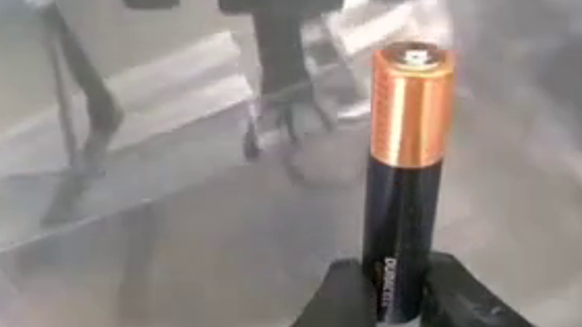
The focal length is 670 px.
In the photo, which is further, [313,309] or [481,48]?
[481,48]

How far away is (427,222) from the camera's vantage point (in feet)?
0.313

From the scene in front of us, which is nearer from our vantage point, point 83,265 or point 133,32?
point 133,32

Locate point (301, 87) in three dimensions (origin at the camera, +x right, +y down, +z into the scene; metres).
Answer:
(0.004, -0.025, 0.223)

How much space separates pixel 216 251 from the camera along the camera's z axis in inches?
9.78

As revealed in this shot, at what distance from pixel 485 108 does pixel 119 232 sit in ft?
0.447

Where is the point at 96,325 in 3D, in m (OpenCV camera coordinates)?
(-0.075, 0.063, 0.260)

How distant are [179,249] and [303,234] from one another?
4.6cm

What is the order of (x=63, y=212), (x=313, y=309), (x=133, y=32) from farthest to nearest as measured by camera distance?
(x=63, y=212) > (x=133, y=32) > (x=313, y=309)

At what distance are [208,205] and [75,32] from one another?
73 millimetres

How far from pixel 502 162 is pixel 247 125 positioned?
0.092 metres

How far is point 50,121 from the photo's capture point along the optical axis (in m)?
0.223

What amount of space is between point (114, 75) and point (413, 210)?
0.489 ft

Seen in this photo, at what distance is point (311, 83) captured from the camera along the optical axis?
22.3 cm

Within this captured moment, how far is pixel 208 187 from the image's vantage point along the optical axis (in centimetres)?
23.7

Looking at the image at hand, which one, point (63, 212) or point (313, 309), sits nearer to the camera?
point (313, 309)

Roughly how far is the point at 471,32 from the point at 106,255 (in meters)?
0.150

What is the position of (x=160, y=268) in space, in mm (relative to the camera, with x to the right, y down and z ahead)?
(-48, 39, 250)

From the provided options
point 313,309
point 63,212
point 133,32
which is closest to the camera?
point 313,309

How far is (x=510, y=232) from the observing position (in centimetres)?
25.2

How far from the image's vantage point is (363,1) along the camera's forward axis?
21.3 cm

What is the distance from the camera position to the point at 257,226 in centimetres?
24.5

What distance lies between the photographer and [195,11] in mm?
211
